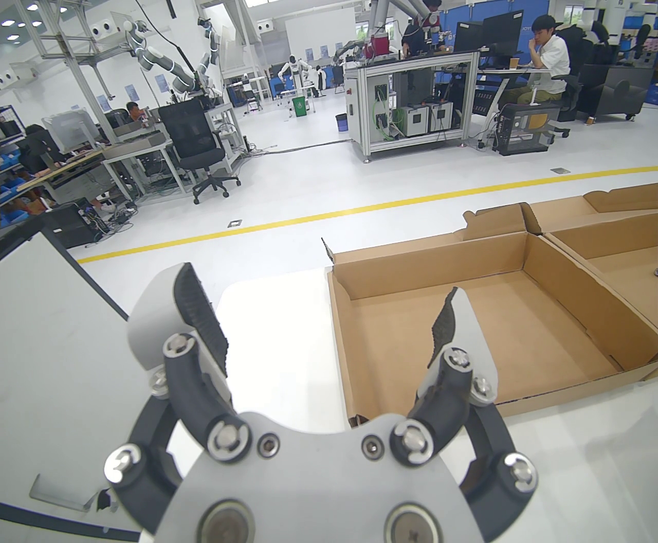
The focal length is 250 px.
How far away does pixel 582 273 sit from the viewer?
0.937 feet

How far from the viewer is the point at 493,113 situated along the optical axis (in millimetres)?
2600

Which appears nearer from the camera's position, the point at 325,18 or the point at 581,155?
the point at 581,155

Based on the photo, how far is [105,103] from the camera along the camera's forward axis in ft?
11.958

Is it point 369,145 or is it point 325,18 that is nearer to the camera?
point 369,145

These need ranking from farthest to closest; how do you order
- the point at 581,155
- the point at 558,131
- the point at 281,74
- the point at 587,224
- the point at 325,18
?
the point at 281,74 → the point at 325,18 → the point at 558,131 → the point at 581,155 → the point at 587,224

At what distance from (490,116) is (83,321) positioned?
365.5 cm

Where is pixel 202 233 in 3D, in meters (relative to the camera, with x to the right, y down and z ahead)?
(-1.111, -0.388, 2.283)

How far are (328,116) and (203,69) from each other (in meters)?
2.293

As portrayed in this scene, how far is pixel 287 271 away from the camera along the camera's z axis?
5.436 ft

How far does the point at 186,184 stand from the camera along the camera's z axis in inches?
132.37

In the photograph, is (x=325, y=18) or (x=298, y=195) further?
(x=325, y=18)

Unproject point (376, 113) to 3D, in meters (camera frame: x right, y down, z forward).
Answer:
(0.629, -1.821, 2.709)

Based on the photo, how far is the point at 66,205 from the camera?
246.0 cm

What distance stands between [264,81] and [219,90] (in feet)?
7.709

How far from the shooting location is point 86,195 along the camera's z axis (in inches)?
114.15

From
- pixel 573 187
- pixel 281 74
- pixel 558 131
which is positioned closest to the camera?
pixel 573 187

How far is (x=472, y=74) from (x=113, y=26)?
448.3 cm

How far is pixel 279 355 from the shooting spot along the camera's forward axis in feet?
1.178

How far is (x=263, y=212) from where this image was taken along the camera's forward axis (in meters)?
2.392

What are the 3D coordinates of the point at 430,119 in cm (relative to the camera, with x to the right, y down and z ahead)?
(125.6, -177.8, 273.1)

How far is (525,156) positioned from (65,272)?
11.253 feet

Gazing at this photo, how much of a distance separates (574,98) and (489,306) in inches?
160.64
